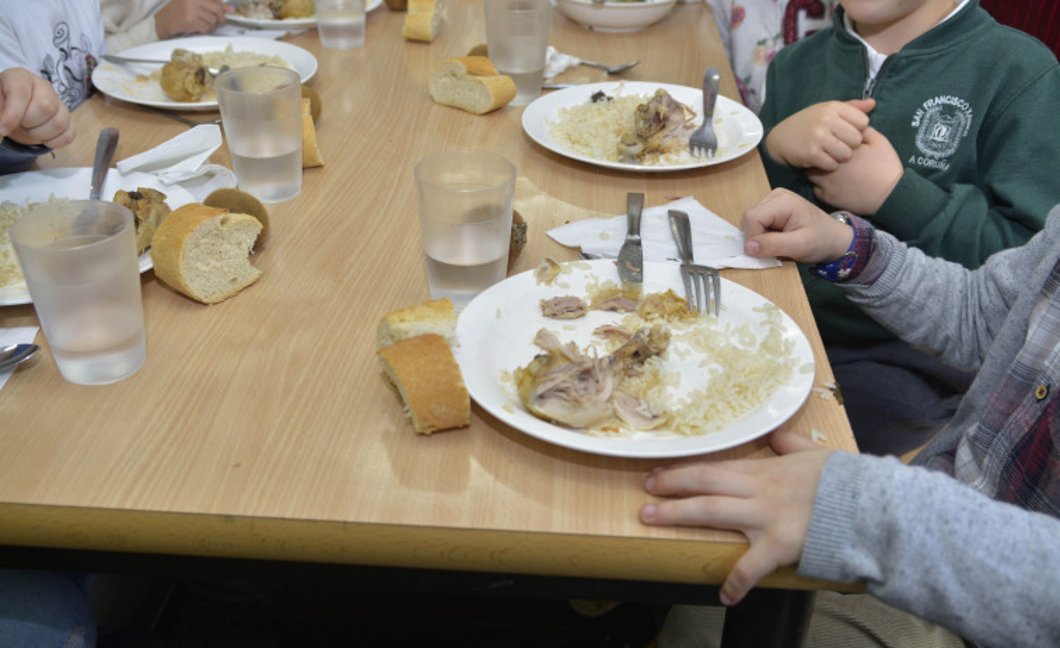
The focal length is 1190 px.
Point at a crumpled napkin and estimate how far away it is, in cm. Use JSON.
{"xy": [661, 240], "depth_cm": 96.2}
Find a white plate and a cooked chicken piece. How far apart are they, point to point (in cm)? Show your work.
White plate: at (515, 347), depth: about 82.6 cm
Cooked chicken piece: at (583, 378), depth: about 76.6 cm
Offset across the image: about 4.8 cm
Depth offset = 82.6 - 76.6 = 6.0 cm
Total distance = sqrt(offset across the image^2 + depth offset^2) = sqrt(4.8^2 + 6.0^2) = 7.7 cm
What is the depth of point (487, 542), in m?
0.69
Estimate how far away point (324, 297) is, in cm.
88.8
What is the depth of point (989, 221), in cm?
111.0
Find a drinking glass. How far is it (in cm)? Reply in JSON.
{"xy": [84, 287], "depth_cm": 76.4}
